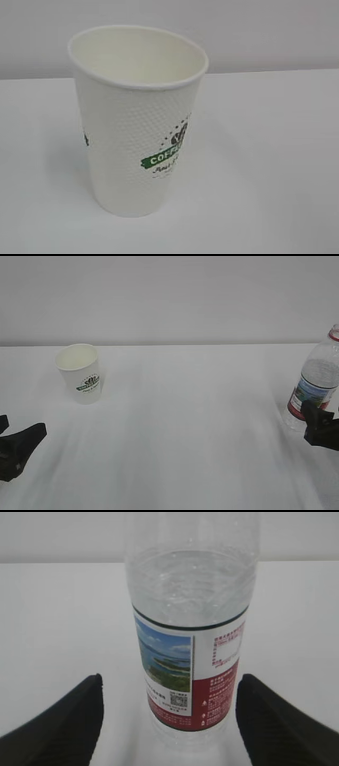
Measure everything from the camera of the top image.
how long is the paper cup @ <135, 124>
1) 279 millimetres
2) 187 millimetres
3) 126 millimetres
4) 85 millimetres
3) 126 millimetres

How far should the jaws open to grab the paper cup @ <135, 124>?
1) 42 millimetres
2) 71 millimetres
3) 204 millimetres
4) 120 millimetres
2) 71 millimetres

What's the depth to the paper cup @ <135, 124>?
1) 373 millimetres
2) 240 millimetres
2) 240 millimetres

